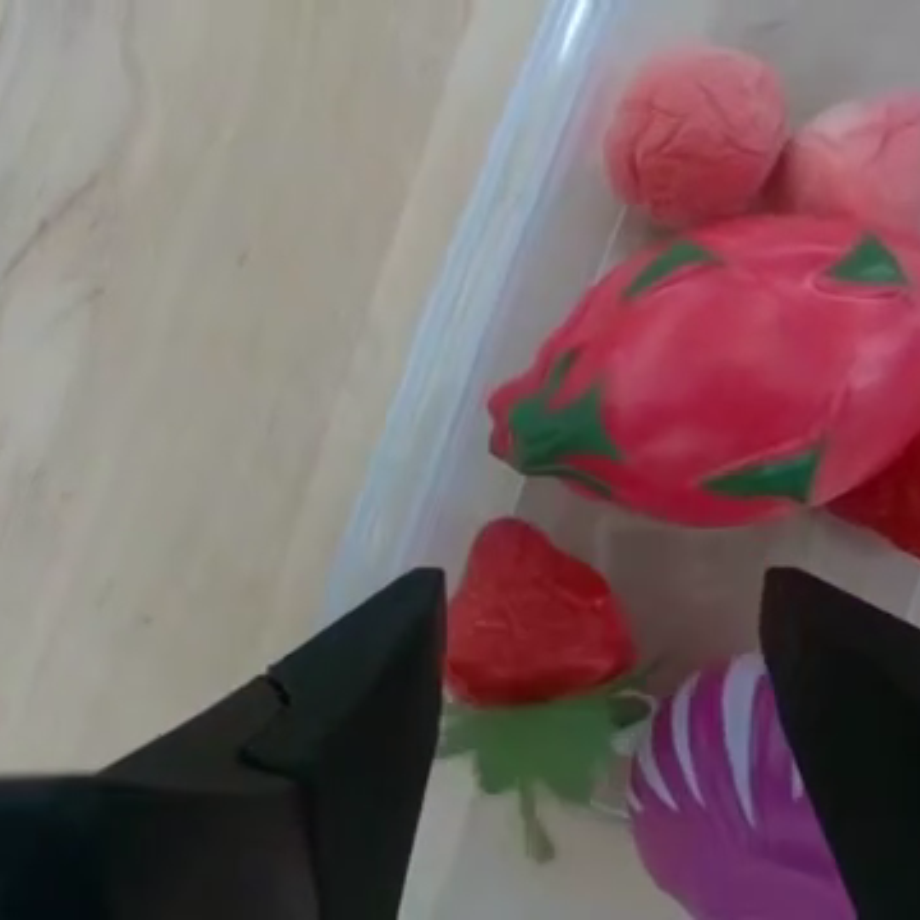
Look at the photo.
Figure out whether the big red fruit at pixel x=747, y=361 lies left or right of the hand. right
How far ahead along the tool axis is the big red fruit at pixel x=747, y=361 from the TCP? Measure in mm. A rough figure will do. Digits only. 14
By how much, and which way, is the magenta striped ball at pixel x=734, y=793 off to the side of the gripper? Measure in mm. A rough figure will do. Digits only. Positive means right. 19
